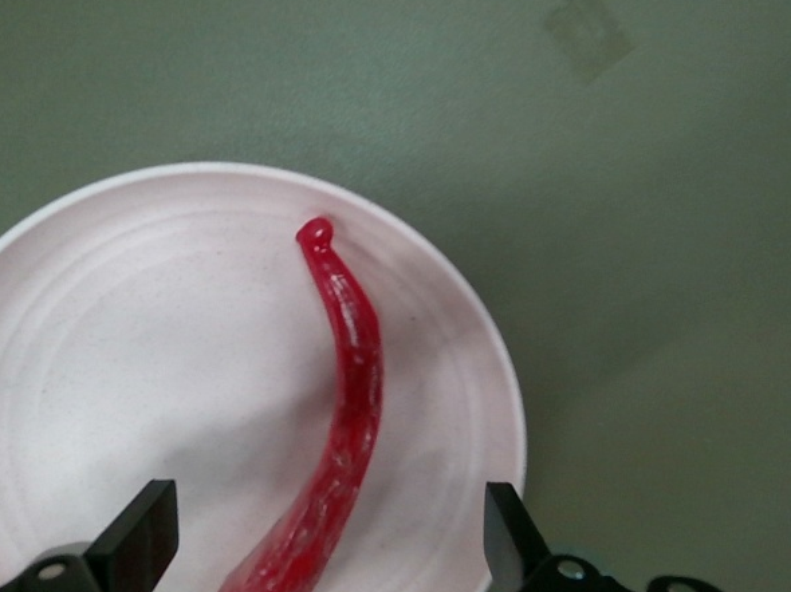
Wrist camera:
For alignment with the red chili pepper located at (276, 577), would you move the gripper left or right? left
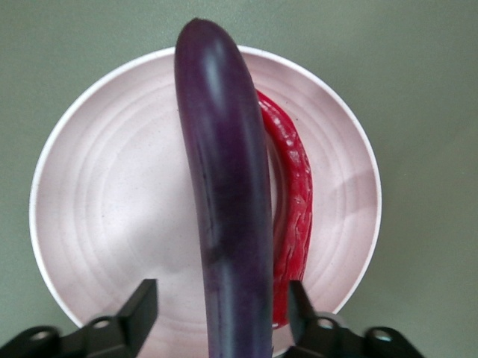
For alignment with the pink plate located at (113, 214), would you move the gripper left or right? left
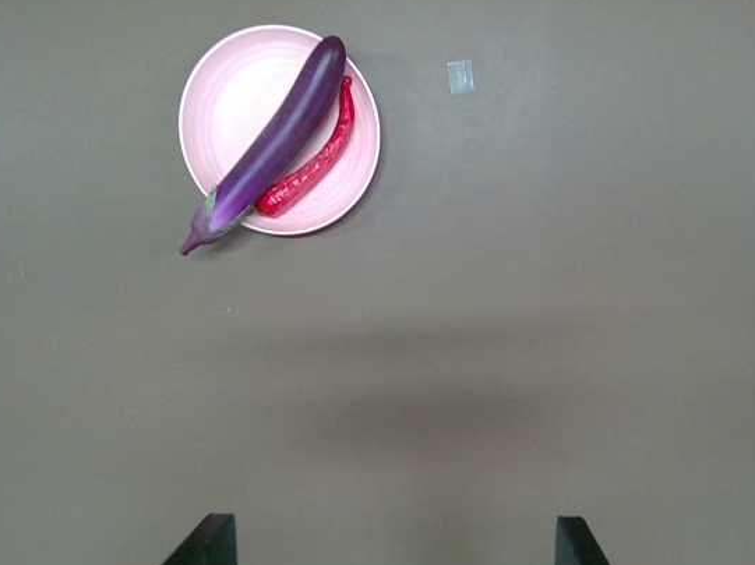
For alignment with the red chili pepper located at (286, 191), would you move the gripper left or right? left
